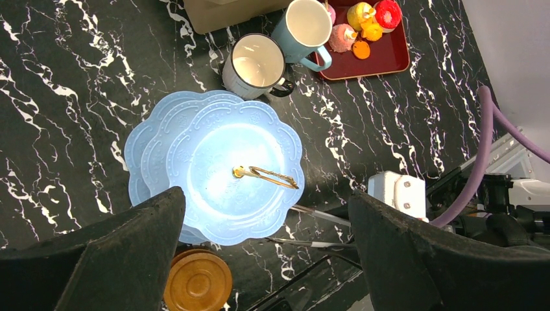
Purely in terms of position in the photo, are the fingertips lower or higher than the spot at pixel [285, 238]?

Higher.

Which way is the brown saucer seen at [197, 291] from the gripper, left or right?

Left.

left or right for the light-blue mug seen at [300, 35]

Right.

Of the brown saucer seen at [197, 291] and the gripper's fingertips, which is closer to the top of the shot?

The gripper's fingertips.

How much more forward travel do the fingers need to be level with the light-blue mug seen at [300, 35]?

~35.6 centimeters.

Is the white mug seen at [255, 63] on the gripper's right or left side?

Left.

